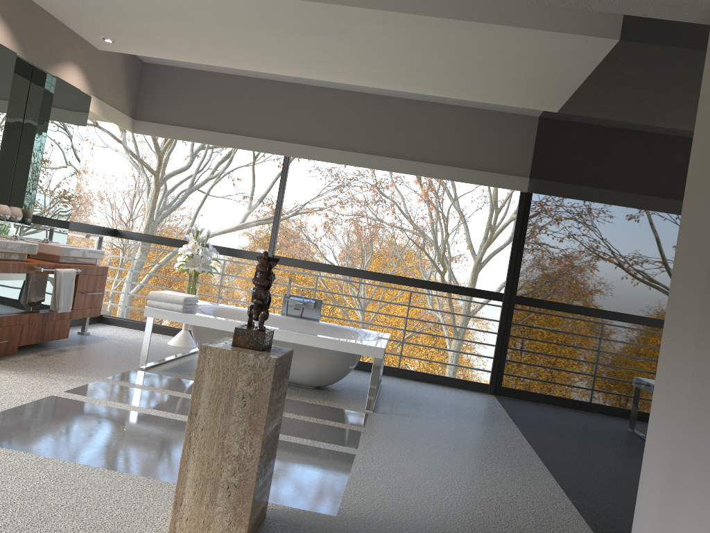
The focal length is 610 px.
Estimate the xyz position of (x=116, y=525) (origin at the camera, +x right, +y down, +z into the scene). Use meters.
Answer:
(-0.87, 0.96, 2.24)

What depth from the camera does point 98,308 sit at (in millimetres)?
5871

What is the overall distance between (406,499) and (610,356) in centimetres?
126

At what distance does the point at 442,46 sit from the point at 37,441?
3617mm

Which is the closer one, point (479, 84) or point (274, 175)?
point (479, 84)

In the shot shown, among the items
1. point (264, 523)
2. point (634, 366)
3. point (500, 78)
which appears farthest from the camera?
point (500, 78)

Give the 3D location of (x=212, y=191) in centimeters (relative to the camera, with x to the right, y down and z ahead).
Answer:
(-206, -99, 891)

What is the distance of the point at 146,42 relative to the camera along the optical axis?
18.3 feet

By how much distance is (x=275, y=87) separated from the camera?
6828 mm

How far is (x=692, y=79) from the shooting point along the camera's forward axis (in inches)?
105

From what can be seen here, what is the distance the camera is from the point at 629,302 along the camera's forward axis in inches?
118

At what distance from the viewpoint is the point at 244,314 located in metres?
6.01

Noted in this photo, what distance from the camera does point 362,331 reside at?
5.87 m

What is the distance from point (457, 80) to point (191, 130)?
10.5 feet

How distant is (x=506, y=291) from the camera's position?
6.53 meters

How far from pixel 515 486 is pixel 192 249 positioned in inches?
161

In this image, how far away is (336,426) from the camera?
4.15 m

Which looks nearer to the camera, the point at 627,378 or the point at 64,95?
the point at 627,378

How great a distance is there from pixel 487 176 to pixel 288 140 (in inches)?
86.8

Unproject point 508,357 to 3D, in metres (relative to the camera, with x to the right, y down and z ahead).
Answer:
(1.51, 0.95, 6.03)

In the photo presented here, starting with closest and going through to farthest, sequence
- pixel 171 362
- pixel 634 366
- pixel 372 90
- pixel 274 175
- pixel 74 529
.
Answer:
pixel 74 529
pixel 634 366
pixel 171 362
pixel 372 90
pixel 274 175

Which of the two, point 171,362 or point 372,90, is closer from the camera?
point 171,362

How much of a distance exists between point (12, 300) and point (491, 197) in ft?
54.8
